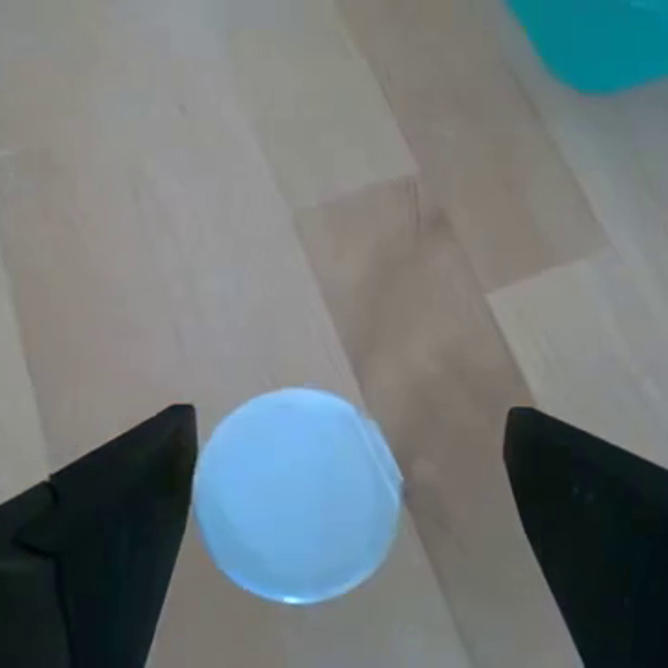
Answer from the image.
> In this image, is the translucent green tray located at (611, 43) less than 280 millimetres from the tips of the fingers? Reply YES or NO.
YES
